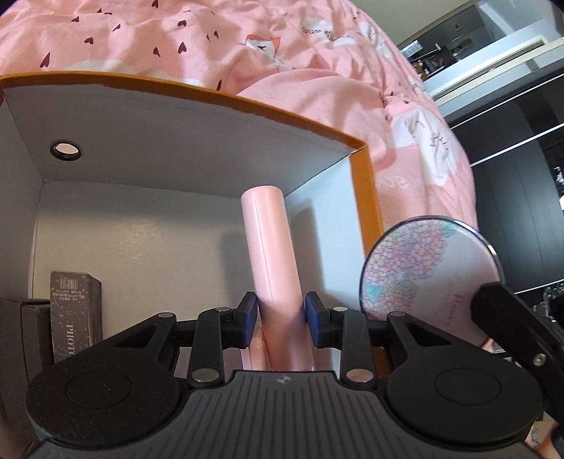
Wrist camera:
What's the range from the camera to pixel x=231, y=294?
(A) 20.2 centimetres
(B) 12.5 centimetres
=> (A) 20.2 centimetres
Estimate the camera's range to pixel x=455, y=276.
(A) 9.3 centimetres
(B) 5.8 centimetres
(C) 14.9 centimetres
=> (A) 9.3 centimetres
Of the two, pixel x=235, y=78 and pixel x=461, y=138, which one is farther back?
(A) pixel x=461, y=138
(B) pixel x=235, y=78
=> (A) pixel x=461, y=138
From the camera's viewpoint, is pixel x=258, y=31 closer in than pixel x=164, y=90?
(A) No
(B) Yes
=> (A) No
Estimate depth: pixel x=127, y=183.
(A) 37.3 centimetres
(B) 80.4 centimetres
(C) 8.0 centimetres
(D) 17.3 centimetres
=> (D) 17.3 centimetres
